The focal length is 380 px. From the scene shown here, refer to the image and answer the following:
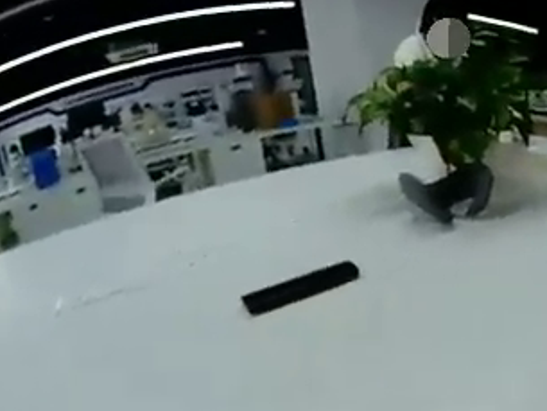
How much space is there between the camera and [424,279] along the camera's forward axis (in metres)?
0.428

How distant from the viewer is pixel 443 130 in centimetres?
63.1

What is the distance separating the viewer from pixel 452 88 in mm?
580

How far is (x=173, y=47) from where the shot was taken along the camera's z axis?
515.8cm

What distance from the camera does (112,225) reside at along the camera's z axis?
96.4 cm

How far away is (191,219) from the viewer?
852mm

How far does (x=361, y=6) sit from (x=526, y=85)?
2496 millimetres

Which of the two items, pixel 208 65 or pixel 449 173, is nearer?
pixel 449 173

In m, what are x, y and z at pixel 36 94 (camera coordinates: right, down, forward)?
(-3.443, -1.732, 4.623)

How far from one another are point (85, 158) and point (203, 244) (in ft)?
5.585

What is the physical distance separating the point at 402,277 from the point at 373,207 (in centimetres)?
28.5

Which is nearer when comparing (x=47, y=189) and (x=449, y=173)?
(x=449, y=173)

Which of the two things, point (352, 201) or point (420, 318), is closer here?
point (420, 318)

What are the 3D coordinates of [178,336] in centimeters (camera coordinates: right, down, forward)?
(-10.9, 14.6, 40.4)

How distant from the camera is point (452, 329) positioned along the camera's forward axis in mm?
327

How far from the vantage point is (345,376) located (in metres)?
0.300

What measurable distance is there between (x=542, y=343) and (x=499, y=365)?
2.22 inches
